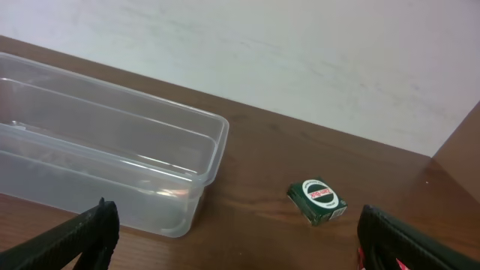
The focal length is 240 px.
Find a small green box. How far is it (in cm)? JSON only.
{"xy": [320, 205], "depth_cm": 33.5}
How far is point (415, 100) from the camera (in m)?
0.581
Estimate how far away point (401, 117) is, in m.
0.606
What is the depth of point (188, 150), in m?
0.336
